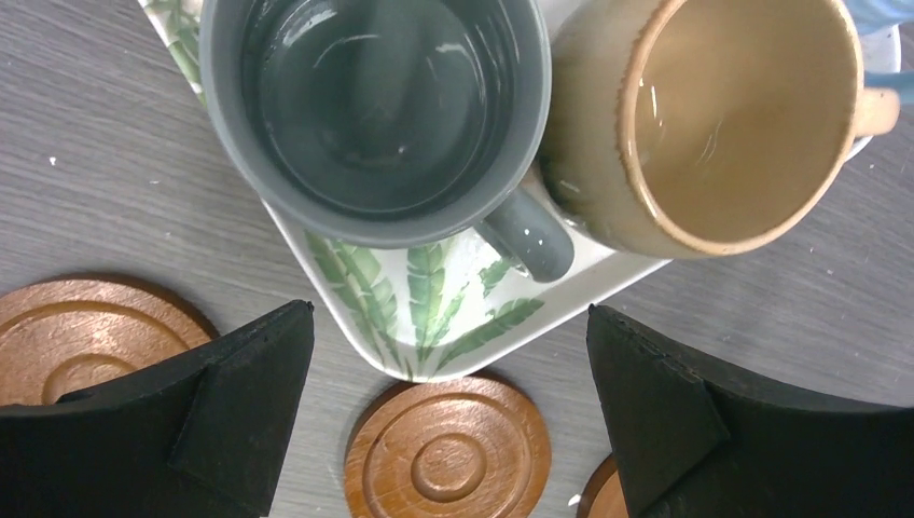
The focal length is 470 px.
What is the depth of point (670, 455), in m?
0.094
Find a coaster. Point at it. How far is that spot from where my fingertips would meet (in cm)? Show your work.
Where the fingertips would meet: pixel (449, 318), depth ~ 14.9 cm
Coaster: pixel (448, 458), depth ~ 24.2 cm
Forward = object depth - fingertip depth = 24.2 - 14.9 = 9.3 cm
Right of the fingertips ~ -0.2 cm
Down from the fingertips ~ 8.4 cm
Distance = sqrt(forward**2 + right**2 + down**2) = sqrt(9.3**2 + (-0.2)**2 + 8.4**2) = 12.5 cm
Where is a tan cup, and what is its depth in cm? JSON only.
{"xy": [715, 107], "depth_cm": 17.6}
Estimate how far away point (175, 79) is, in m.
0.187
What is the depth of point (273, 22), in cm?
12.5
